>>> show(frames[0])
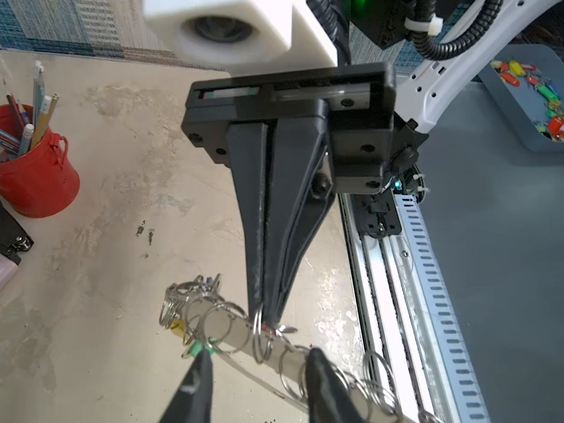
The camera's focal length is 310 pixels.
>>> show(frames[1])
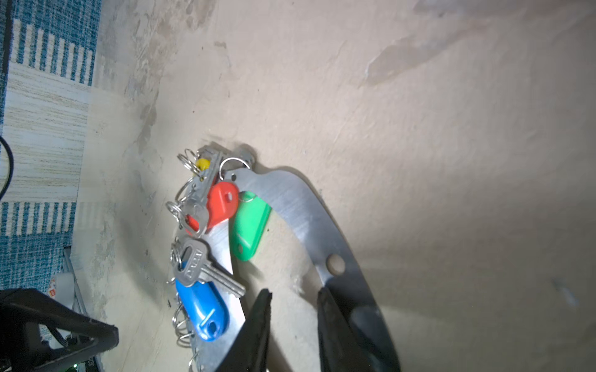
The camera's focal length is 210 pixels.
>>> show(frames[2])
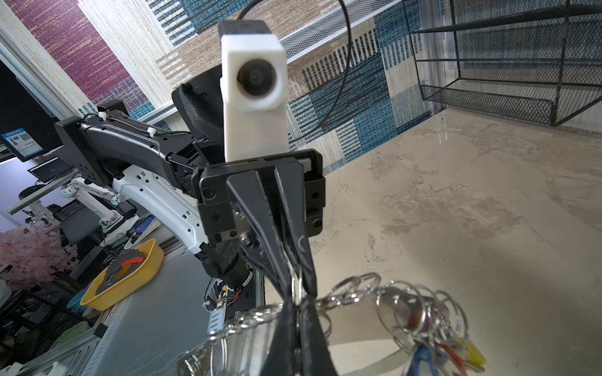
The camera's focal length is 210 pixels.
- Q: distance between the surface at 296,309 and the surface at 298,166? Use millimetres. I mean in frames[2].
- about 89 mm
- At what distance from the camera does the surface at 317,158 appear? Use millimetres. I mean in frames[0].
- about 135 mm
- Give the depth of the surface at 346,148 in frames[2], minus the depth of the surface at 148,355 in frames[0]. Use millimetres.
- 411 mm
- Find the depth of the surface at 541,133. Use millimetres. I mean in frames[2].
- about 457 mm
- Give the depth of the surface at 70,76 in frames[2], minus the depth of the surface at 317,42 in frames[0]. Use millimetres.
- 434 mm
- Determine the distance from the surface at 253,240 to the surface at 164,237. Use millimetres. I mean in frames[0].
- about 344 mm
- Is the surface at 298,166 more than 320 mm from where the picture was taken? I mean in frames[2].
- nope
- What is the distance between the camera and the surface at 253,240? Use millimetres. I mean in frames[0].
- about 130 mm
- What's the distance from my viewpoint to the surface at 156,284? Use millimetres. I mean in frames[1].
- about 202 mm
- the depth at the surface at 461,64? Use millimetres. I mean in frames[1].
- about 73 mm
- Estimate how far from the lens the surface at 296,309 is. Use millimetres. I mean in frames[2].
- about 81 mm
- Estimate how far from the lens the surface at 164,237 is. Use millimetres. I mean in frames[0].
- about 434 mm
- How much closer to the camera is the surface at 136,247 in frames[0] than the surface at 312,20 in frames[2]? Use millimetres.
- 164 mm
